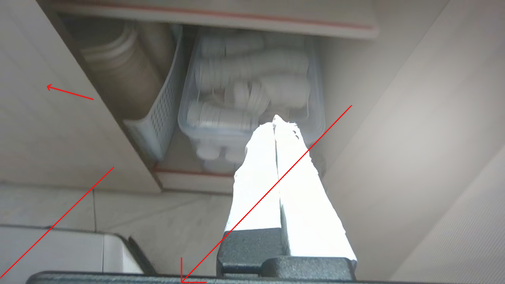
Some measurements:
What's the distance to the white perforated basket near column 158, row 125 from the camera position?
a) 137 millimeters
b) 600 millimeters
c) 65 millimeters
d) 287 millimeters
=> b
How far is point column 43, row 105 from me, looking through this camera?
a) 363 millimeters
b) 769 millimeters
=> a
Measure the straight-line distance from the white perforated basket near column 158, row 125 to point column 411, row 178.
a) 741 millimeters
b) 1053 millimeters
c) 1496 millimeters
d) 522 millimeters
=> d
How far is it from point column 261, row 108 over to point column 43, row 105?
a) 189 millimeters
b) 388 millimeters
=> b
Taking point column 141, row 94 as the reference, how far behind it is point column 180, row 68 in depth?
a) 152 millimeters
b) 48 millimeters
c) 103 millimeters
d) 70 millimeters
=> c
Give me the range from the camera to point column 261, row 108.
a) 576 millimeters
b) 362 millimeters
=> a
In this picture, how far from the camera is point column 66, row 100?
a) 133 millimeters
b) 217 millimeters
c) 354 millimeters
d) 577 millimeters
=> c
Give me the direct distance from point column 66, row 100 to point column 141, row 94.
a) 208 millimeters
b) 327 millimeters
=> a
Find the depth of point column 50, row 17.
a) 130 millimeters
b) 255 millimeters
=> b
